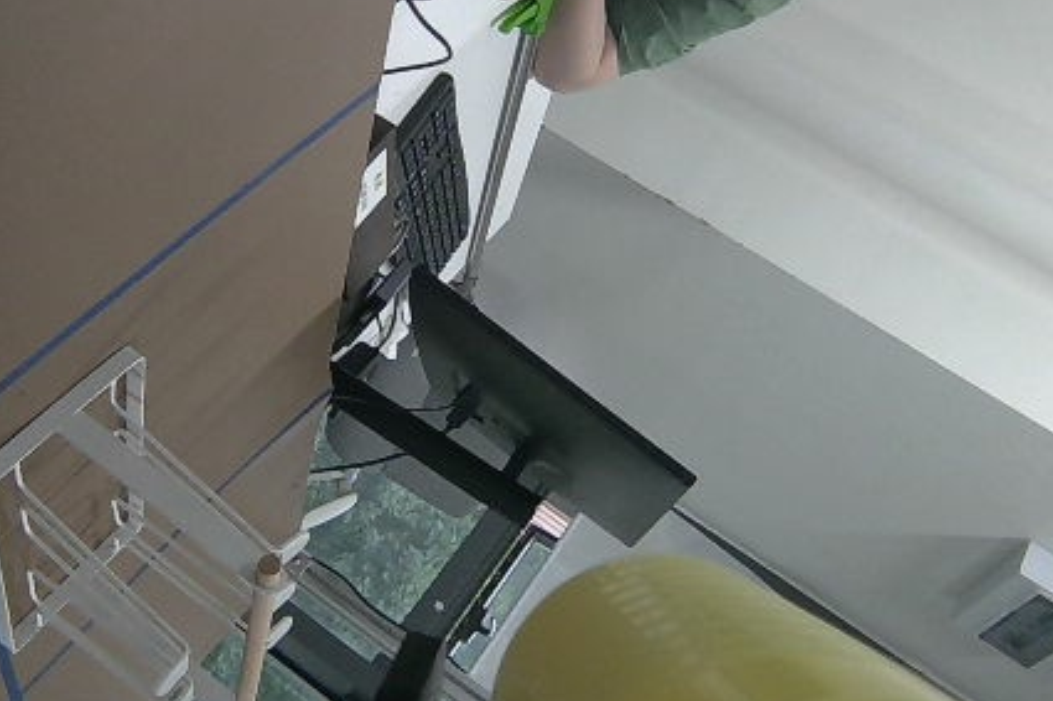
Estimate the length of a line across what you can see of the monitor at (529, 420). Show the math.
Physical span ~ 31.5 cm
Opposite edges: (412, 330), (658, 518)
Span in the image = sqrt((658 - 412)**2 + (518 - 330)**2) = 310 px
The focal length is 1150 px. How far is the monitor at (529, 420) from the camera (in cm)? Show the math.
Depth = focal length * physical span / span in the image = 1150 * 31.5 / 310 = 116.9 cm
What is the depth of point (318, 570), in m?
1.403
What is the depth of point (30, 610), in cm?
82.3
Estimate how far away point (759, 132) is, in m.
2.555
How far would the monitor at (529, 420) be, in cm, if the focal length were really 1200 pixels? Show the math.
Depth = focal length * physical span / span in the image = 1200 * 31.5 / 310 = 121.9 cm
